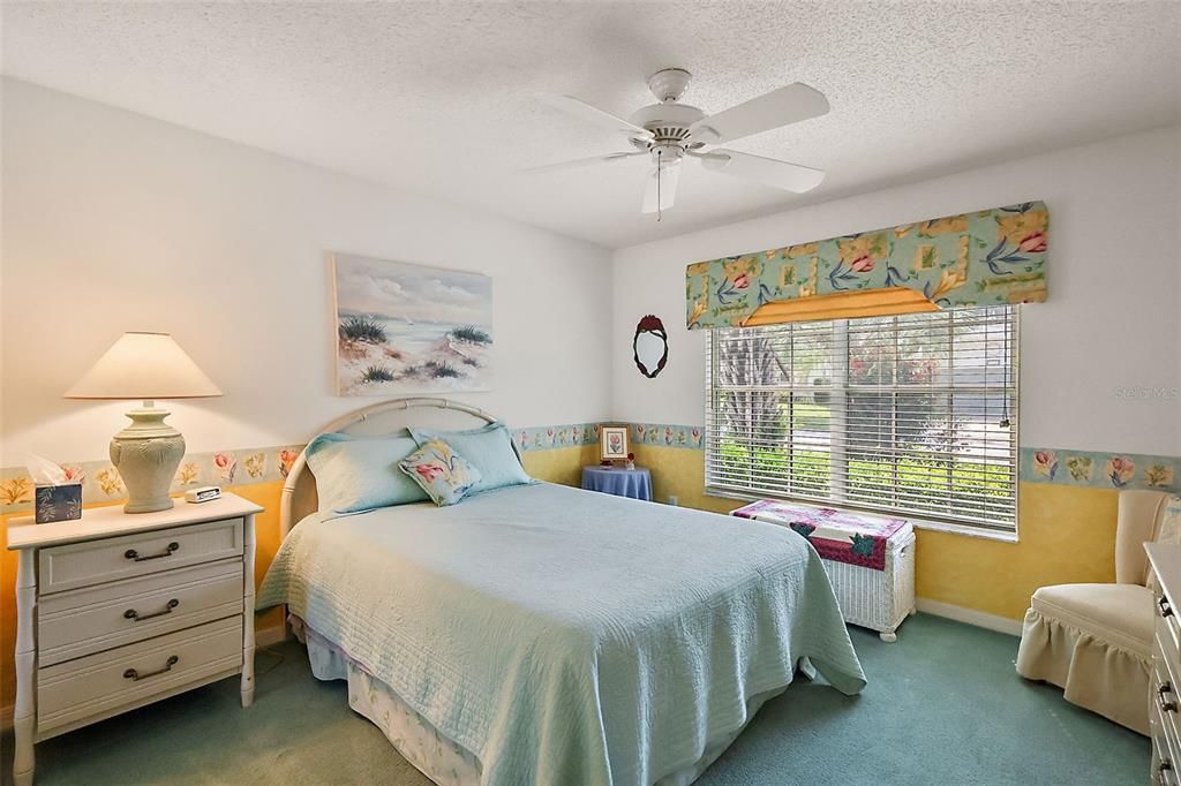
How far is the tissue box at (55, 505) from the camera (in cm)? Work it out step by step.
Edges: (34, 503), (82, 503)
Physical size ≈ 17.8 cm
Size in pixels = 82 − 34 = 48 px
Focal length ≈ 570 px
Depth = focal length × physical size ÷ size in pixels = 570 × 17.8 ÷ 48 = 211.4 cm
